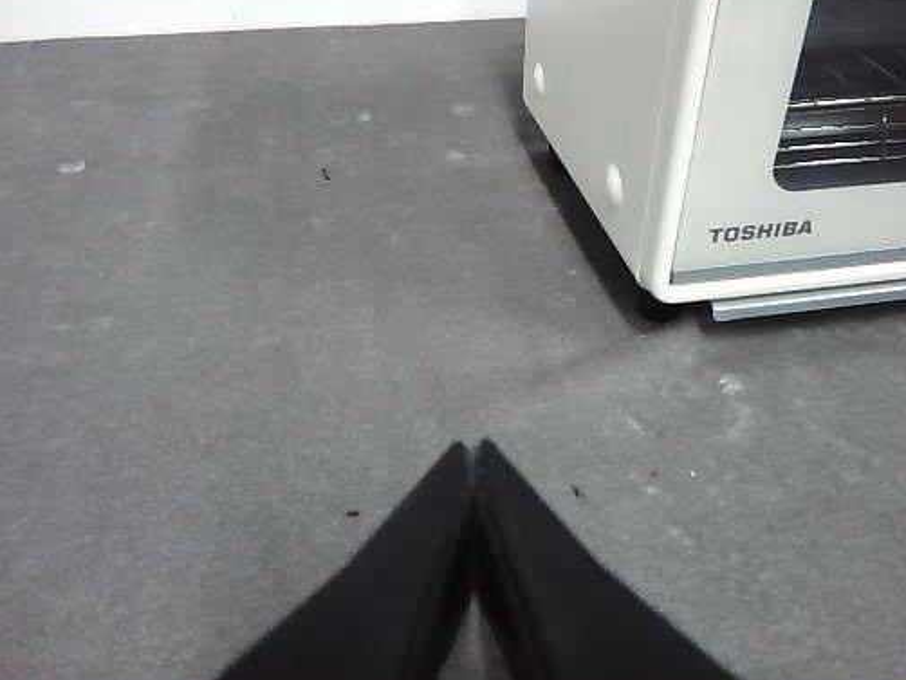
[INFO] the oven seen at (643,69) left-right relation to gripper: right
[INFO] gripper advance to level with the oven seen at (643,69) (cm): 20
